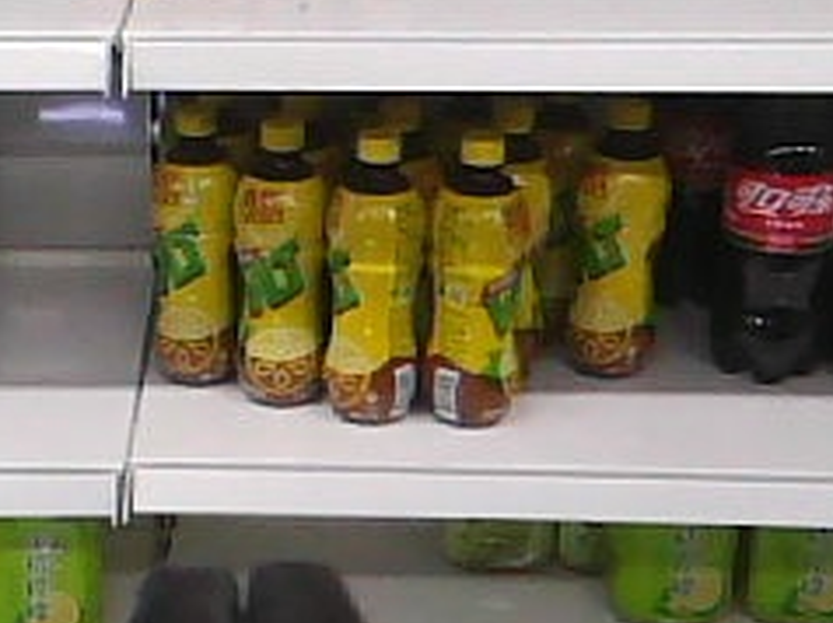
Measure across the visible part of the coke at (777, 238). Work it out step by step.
True span ≈ 7.4 cm
Endpoints: (722, 230), (829, 246)
Apparent span = √((829 − 722)² + (246 − 230)²) = 108 px
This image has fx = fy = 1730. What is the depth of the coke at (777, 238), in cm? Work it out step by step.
Depth = focal length × true span ÷ apparent span = 1730 × 7.4 ÷ 108 = 118.5 cm
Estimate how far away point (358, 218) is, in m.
1.146
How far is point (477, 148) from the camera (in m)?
1.134
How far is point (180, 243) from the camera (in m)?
1.218
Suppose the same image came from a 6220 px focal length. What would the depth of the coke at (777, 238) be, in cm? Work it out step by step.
Depth = focal length × true span ÷ apparent span = 6220 × 7.4 ÷ 108 = 426.2 cm
